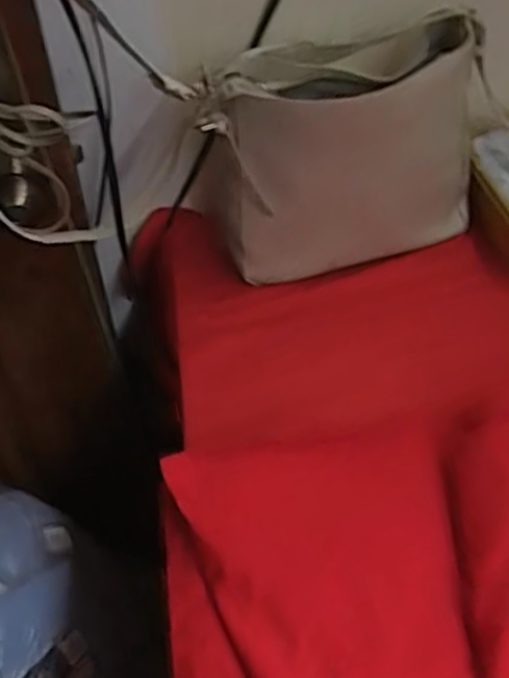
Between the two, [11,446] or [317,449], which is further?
[11,446]

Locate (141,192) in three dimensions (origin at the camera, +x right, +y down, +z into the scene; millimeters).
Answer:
(-133, -172, 863)

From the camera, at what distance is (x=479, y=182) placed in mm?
798

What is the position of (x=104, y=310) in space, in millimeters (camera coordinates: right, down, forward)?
(-182, -34, 883)

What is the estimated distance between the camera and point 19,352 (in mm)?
888

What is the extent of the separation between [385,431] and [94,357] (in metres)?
0.437

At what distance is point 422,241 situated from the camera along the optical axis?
0.805 m

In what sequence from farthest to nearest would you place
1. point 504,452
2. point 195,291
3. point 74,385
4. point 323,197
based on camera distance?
1. point 74,385
2. point 195,291
3. point 323,197
4. point 504,452

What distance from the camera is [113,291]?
37.49 inches

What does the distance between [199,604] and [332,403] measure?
22.1 cm

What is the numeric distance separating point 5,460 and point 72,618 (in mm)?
237

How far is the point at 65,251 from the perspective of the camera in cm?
80.7

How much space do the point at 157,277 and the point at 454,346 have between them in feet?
1.233

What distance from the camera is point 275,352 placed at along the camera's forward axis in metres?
0.719

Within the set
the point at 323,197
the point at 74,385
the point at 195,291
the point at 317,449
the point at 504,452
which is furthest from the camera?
the point at 74,385

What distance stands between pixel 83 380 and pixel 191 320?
238 millimetres

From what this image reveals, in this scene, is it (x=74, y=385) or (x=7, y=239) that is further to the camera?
(x=74, y=385)

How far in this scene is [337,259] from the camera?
0.779 metres

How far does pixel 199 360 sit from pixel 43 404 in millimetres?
311

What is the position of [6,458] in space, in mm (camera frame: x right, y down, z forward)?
(-333, 161, 970)

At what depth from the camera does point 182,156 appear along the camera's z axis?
82.7cm

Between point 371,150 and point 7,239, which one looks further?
point 7,239

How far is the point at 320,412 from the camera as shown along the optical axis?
0.658 metres
